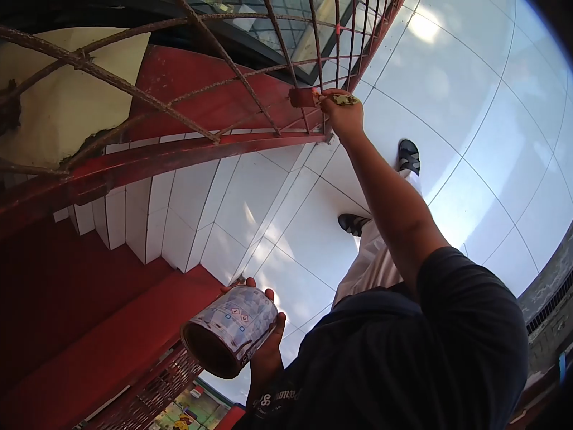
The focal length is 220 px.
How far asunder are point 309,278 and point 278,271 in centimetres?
23.8

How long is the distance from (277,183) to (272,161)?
0.387 ft

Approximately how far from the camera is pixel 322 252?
54.67 inches

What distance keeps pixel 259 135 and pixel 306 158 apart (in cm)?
74.5

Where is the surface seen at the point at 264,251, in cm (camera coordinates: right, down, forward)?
(-15.9, 26.8, 158.9)

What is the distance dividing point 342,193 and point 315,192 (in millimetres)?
168

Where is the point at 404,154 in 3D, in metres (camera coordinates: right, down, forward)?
(0.605, -0.305, 0.981)

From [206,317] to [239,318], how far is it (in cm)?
4.4

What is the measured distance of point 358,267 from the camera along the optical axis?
740mm

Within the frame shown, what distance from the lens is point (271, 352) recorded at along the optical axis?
34.7 centimetres

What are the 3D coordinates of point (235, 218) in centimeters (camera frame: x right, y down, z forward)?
(-31.7, 1.9, 135.2)

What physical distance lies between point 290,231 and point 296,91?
1047 mm

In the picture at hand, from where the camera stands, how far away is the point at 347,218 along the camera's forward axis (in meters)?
1.233

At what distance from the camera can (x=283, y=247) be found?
1509 mm

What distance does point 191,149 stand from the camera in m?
0.315

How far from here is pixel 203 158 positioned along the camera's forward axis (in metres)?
0.348

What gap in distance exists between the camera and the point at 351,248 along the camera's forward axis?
1.280m

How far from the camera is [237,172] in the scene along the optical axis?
4.068 ft
